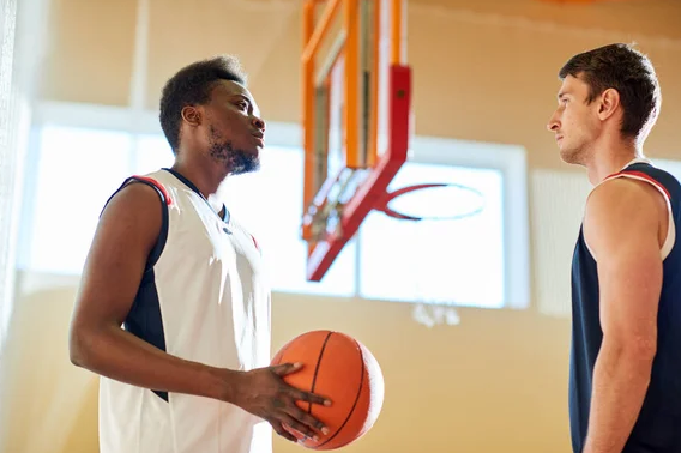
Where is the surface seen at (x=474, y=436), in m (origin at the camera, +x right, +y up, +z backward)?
(0.75, -1.17, -5.44)

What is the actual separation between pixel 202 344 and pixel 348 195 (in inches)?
63.6

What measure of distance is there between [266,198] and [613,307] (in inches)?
147

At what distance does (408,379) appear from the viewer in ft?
17.8

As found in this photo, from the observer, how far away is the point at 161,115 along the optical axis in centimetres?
297

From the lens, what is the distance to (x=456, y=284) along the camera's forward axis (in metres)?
5.65

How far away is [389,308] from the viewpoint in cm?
554

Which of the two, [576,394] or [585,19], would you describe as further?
[585,19]

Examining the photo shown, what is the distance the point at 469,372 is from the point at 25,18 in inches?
122

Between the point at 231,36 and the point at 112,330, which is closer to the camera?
the point at 112,330

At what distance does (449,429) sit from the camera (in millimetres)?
5416

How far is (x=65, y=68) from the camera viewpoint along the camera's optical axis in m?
5.49

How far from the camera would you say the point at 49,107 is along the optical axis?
542cm

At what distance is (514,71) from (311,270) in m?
2.47

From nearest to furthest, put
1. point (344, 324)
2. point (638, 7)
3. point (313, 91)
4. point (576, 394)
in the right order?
point (576, 394) < point (313, 91) < point (344, 324) < point (638, 7)

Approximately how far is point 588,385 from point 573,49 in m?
4.60

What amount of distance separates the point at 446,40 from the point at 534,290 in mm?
1660

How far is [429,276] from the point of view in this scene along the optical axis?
18.4ft

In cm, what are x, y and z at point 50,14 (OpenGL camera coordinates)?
(-163, 119, -550)

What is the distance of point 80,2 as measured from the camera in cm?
562

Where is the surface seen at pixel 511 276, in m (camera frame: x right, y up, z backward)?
(1.01, -0.29, -5.78)

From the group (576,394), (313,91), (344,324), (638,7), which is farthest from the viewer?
(638,7)

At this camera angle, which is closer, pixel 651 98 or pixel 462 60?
pixel 651 98
